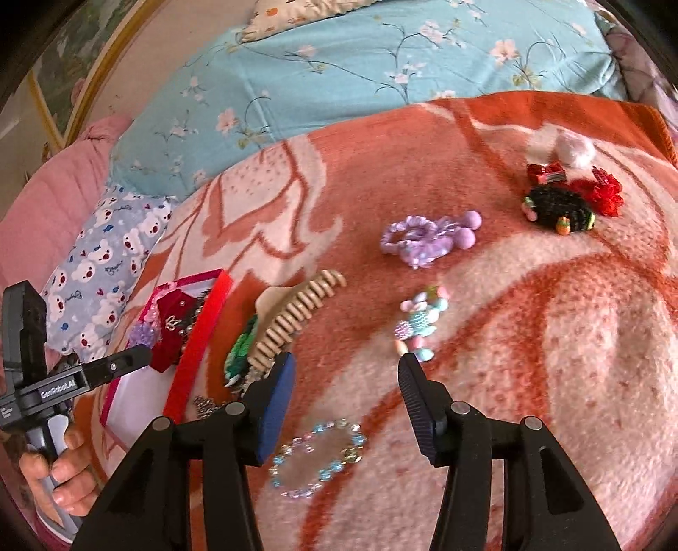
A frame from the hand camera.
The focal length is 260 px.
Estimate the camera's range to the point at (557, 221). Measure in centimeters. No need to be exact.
16 cm.

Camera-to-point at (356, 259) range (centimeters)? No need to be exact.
27 cm.

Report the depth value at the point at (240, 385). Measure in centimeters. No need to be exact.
24 cm.

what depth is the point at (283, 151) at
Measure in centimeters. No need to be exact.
43 cm.

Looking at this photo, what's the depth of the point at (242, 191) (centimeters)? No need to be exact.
49 cm.

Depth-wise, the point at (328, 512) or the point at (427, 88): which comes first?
The point at (328, 512).

